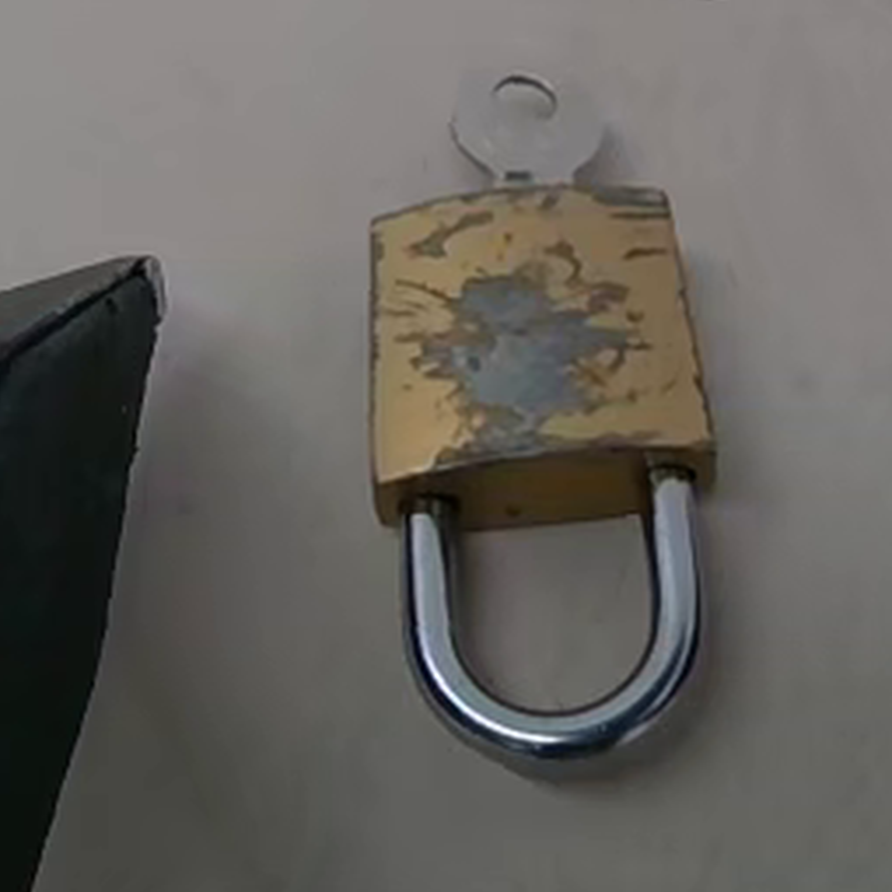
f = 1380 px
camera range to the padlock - 10 cm
